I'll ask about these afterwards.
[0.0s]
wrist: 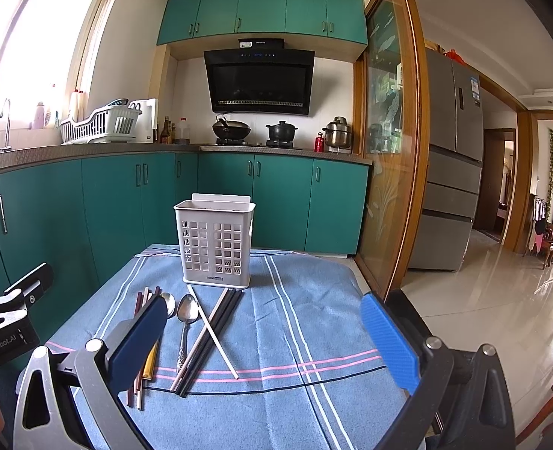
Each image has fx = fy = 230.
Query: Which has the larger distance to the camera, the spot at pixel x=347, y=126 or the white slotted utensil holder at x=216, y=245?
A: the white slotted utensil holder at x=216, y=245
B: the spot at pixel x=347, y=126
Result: B
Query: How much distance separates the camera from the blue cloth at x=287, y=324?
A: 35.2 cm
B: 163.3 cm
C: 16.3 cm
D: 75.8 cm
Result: A
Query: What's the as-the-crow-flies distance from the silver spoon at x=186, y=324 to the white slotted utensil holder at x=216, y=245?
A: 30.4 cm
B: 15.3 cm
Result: B
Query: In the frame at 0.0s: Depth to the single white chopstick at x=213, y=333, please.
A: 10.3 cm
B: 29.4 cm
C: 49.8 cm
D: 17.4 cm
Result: B
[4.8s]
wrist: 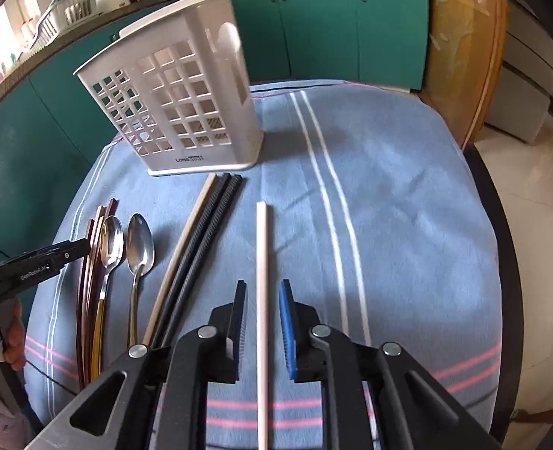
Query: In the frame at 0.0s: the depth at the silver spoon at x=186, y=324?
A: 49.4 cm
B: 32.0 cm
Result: B
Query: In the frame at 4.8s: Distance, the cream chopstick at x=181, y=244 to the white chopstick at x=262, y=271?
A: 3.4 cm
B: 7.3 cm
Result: B
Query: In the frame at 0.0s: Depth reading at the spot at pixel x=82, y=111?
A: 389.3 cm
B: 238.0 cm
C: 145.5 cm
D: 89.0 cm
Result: D
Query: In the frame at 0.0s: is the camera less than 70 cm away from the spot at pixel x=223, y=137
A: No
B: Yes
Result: A
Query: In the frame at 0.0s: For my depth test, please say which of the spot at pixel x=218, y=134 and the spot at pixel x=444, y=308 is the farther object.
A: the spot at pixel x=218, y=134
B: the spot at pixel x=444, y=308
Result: A
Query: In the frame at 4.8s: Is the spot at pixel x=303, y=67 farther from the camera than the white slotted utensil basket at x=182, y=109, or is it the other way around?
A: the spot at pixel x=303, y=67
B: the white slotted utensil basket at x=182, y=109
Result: A
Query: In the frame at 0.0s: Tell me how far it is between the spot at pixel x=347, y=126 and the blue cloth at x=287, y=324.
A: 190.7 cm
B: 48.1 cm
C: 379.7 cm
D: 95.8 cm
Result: A
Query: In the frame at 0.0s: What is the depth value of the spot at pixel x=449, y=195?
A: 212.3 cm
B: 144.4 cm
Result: B
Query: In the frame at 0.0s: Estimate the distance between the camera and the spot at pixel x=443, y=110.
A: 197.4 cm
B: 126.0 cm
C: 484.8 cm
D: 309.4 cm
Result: B
